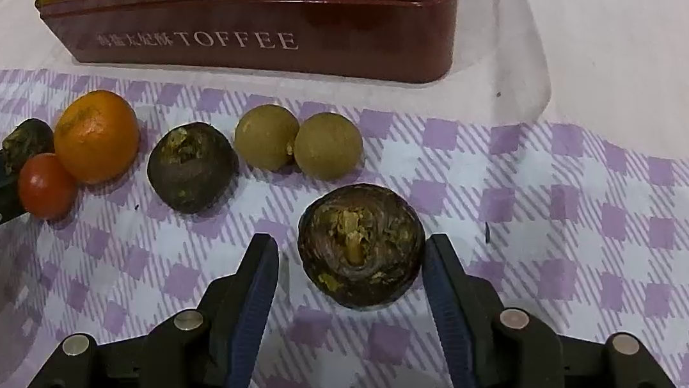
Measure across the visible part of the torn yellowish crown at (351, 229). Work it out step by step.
Real span ≈ 1.6 cm
Edge pixels: (345, 209), (362, 262)
Span in the image = √((362 - 345)² + (262 - 209)²) = 56 px
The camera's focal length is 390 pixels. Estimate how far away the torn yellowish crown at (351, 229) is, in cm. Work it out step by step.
Distance from the camera = focal length · real span / span in the image = 390 · 1.6 / 56 = 11.1 cm
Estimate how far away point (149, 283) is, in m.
0.133
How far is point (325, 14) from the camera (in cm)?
13.6
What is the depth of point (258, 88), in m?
0.171
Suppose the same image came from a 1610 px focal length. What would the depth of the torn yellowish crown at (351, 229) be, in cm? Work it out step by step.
Distance from the camera = focal length · real span / span in the image = 1610 · 1.6 / 56 = 46.0 cm
